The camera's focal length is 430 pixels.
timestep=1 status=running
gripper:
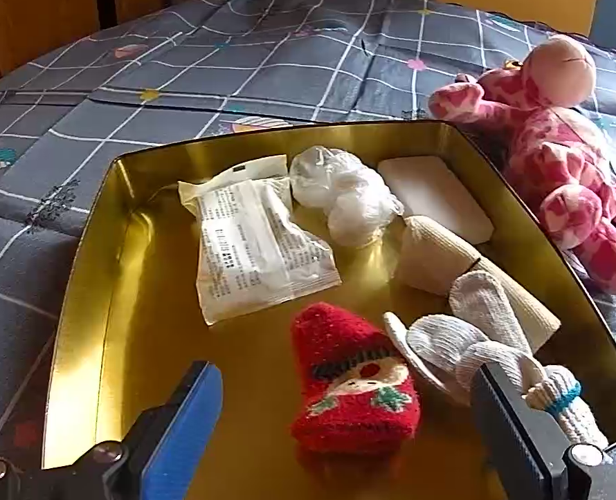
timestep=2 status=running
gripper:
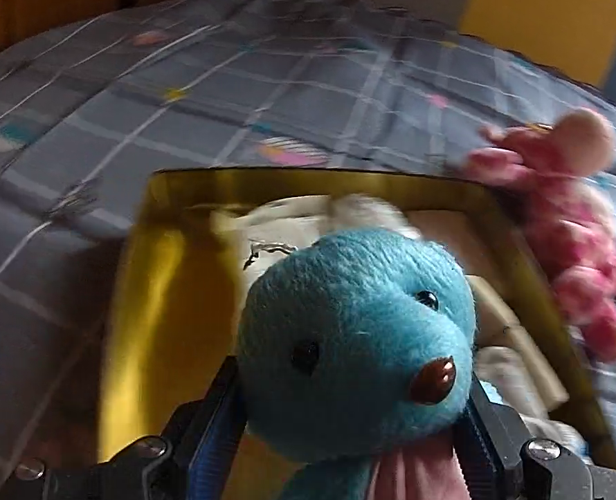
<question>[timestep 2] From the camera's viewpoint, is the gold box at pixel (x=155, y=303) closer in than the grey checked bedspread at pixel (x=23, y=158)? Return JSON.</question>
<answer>{"result": true}</answer>
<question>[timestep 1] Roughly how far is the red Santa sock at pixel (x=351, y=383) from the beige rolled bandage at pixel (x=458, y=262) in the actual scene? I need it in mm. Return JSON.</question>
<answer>{"result_mm": 95}</answer>
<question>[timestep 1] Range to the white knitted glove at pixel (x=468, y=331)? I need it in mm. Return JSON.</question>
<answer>{"result_mm": 198}</answer>
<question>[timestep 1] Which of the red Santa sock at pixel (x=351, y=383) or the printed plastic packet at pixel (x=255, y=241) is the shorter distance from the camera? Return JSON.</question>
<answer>{"result": "red Santa sock"}</answer>
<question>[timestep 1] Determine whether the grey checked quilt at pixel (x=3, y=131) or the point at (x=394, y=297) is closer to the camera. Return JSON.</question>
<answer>{"result": "point at (x=394, y=297)"}</answer>
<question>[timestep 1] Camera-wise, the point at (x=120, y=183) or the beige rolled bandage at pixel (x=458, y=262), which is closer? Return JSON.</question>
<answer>{"result": "beige rolled bandage at pixel (x=458, y=262)"}</answer>
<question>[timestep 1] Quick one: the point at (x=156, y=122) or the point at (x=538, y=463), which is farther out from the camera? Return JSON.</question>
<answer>{"result": "point at (x=156, y=122)"}</answer>
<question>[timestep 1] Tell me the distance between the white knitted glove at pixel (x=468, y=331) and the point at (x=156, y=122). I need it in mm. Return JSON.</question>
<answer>{"result_mm": 386}</answer>
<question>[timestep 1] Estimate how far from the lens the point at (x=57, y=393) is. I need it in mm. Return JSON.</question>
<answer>{"result_mm": 168}</answer>
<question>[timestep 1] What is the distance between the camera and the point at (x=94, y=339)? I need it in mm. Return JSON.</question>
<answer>{"result_mm": 227}</answer>
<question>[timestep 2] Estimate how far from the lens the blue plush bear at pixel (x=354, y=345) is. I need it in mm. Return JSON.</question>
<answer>{"result_mm": 86}</answer>
